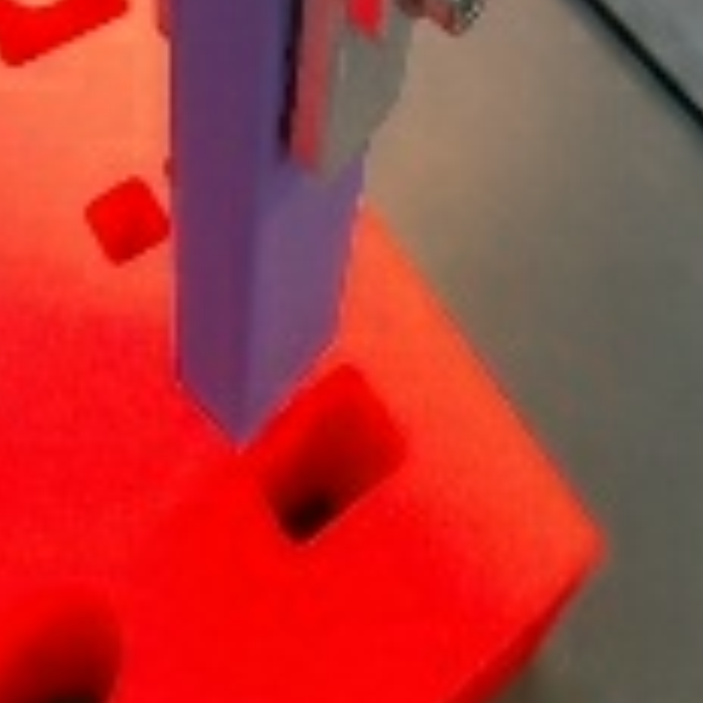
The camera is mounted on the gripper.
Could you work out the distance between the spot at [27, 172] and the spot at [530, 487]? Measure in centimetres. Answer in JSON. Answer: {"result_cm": 14.2}
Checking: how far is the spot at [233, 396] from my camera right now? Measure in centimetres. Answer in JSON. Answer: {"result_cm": 19.0}
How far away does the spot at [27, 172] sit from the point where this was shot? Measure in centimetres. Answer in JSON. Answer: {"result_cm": 24.5}
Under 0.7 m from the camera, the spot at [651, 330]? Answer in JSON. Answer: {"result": true}
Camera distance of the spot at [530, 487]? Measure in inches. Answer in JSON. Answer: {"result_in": 9.2}
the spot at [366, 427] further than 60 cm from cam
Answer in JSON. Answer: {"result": false}
